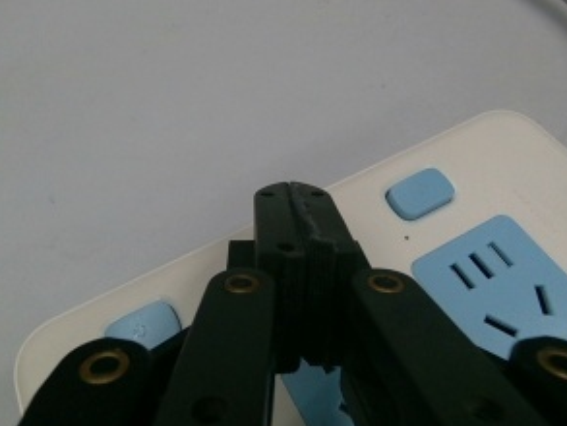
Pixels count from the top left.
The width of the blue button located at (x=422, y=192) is 1.1 centimetres.
